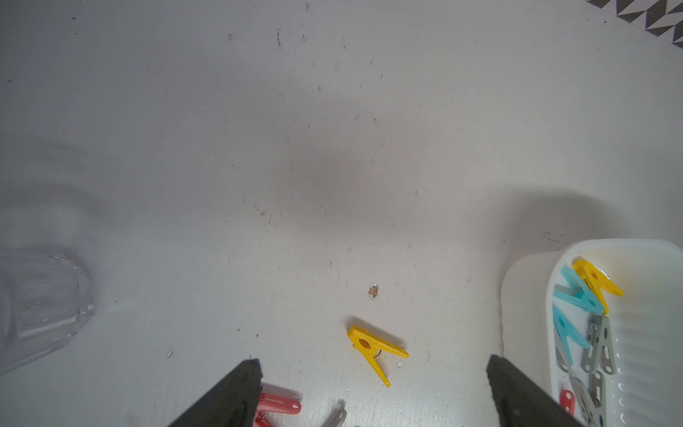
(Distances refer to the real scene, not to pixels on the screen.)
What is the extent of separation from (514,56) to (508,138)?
99 millimetres

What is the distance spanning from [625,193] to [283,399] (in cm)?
43.0

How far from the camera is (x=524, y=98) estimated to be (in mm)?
276

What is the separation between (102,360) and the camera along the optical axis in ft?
0.577

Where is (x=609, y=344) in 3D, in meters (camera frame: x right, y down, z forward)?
(0.267, 0.121, 0.244)

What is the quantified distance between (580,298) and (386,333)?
209 mm

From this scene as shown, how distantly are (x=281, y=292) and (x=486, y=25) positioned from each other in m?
0.353

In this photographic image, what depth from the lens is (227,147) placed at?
0.209 meters

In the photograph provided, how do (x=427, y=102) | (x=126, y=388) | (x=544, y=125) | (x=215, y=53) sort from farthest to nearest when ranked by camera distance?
(x=544, y=125)
(x=427, y=102)
(x=215, y=53)
(x=126, y=388)

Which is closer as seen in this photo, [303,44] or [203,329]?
[203,329]

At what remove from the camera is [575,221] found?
0.267m

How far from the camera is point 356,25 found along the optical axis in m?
0.245

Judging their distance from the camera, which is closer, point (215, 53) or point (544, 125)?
point (215, 53)

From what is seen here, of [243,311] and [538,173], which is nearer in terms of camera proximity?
[243,311]

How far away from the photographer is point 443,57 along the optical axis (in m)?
0.261

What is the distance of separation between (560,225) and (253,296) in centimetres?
32.1

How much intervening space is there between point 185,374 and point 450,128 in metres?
0.316

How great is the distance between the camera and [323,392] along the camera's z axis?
201 millimetres

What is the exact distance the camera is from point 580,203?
27.2 cm

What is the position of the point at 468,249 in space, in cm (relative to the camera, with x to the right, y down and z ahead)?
(11.8, 2.9, 23.8)

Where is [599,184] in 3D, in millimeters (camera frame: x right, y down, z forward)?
(293, -38, 281)

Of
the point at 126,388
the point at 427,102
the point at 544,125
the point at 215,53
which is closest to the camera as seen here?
the point at 126,388

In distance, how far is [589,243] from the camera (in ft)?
0.639
